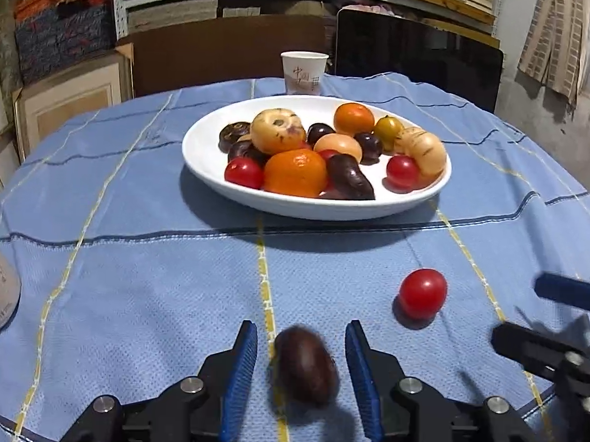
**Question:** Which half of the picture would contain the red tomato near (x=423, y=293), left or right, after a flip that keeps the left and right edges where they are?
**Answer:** right

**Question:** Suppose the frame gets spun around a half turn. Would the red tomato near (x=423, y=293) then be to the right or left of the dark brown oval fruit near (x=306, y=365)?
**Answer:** left

